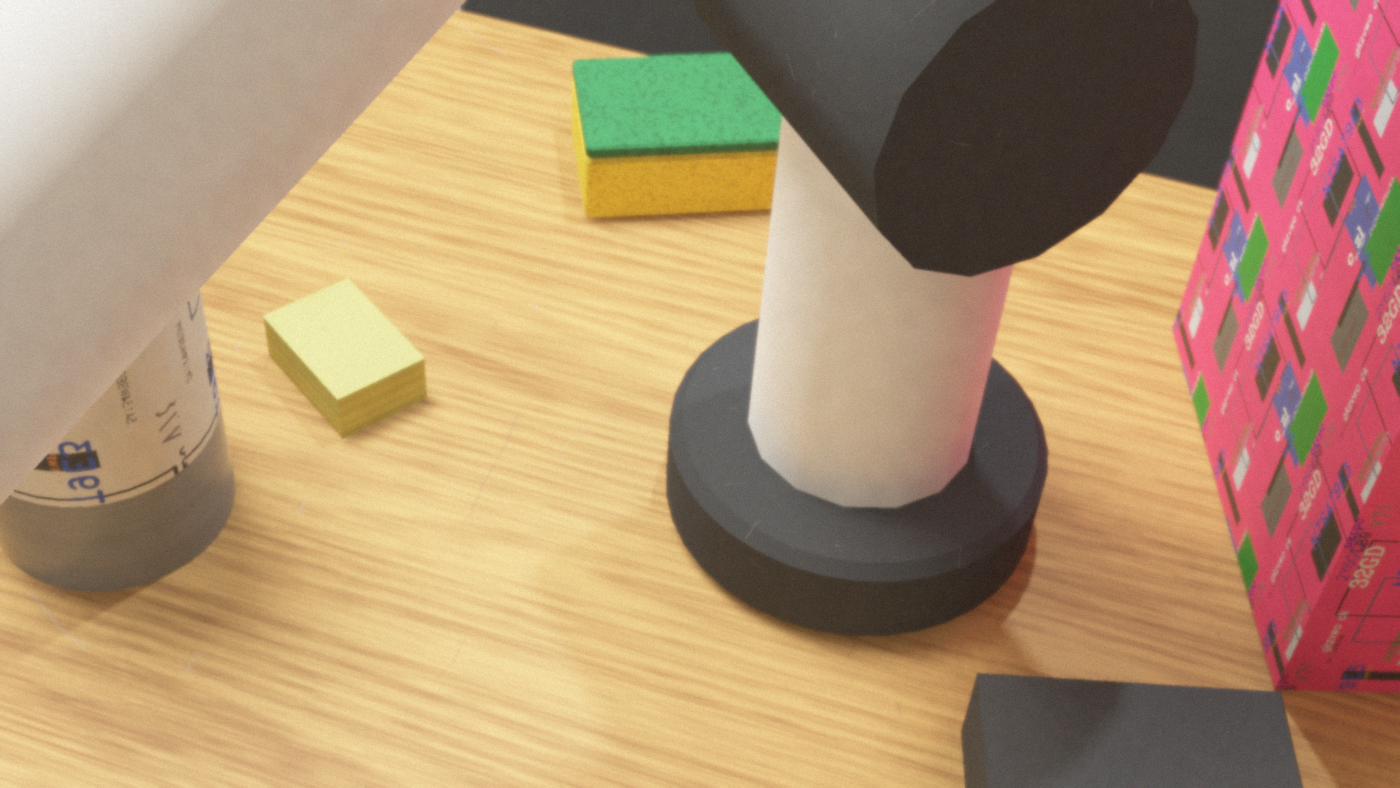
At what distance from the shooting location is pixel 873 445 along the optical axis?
542 millimetres

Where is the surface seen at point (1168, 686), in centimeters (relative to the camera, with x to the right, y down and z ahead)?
(13.5, 8.4, 52.4)

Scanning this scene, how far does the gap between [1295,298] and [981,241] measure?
14.3 cm

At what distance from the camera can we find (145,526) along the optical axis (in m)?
0.55

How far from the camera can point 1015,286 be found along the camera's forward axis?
27.21 inches

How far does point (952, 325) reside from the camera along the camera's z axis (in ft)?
1.68

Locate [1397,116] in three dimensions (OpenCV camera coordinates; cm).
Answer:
(18.7, -7.4, 48.8)

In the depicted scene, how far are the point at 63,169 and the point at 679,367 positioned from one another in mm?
427

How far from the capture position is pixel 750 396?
59.2 cm

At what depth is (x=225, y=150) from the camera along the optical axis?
0.802ft

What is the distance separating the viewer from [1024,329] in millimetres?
674

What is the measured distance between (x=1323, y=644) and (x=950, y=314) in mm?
158

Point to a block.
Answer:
(345, 358)

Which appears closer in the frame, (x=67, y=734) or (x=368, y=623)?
(x=67, y=734)

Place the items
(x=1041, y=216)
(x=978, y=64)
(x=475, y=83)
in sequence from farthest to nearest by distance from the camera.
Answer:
(x=475, y=83)
(x=1041, y=216)
(x=978, y=64)

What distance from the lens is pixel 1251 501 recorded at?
58.9 centimetres

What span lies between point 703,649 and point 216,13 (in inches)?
14.05

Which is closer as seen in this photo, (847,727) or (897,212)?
(897,212)
